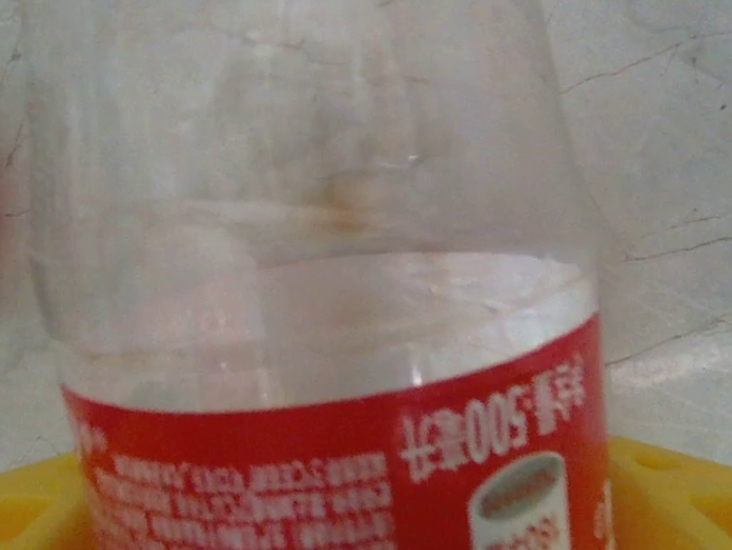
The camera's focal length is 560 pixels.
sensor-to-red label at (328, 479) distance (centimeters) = 5.1
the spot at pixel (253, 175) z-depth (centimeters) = 9.8
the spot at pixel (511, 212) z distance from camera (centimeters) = 9.8
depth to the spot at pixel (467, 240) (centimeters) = 9.9
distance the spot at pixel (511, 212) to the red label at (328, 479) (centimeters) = 6.2
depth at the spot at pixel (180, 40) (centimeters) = 9.3
